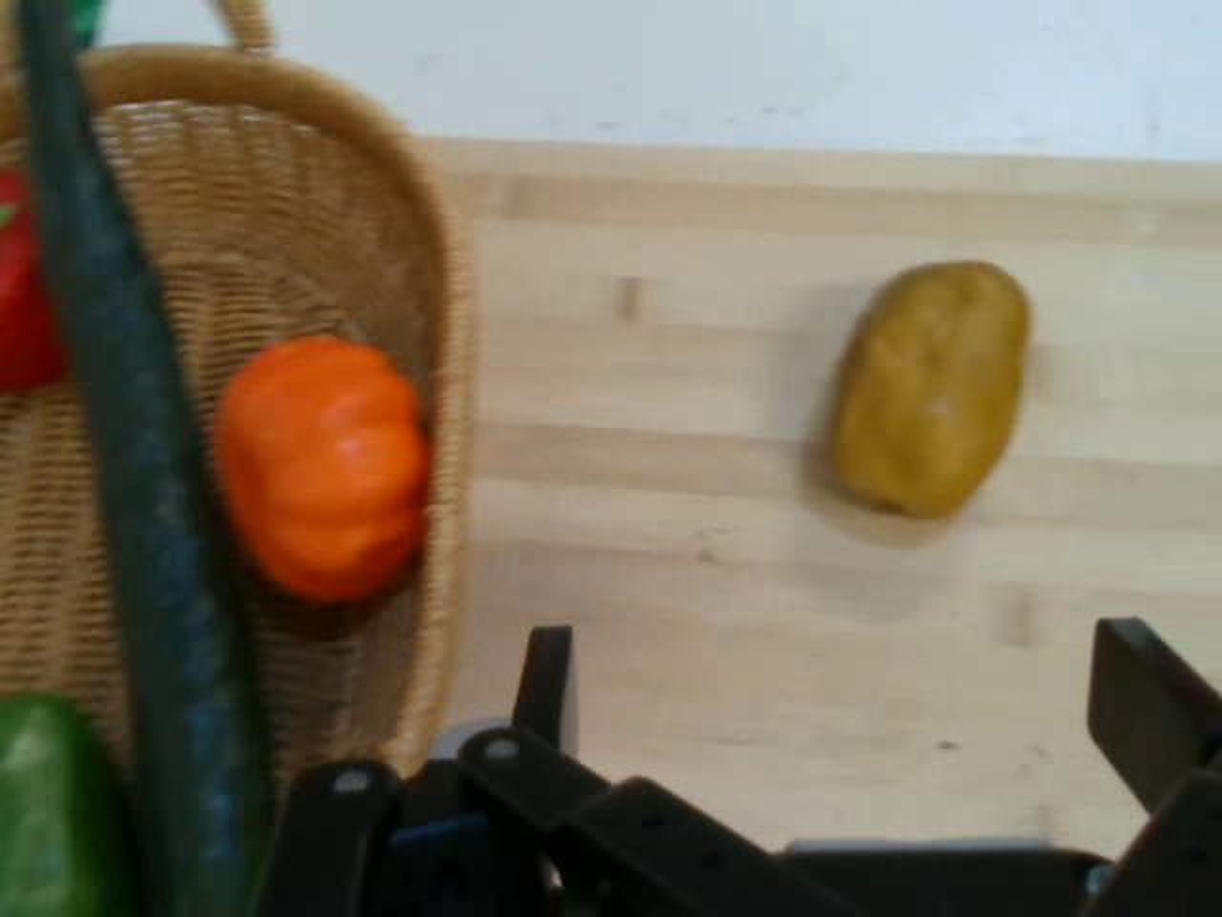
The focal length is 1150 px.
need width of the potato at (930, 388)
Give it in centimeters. Maybe 5.8 cm.
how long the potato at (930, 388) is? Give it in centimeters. My estimate is 8.7 cm.
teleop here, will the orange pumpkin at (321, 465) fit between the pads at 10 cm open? Yes
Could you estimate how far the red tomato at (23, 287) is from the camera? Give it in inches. About 15.7 in.
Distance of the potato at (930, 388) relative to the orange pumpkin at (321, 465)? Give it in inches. Roughly 7.4 in in a straight line.
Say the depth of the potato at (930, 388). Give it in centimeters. Roughly 36.5 cm.
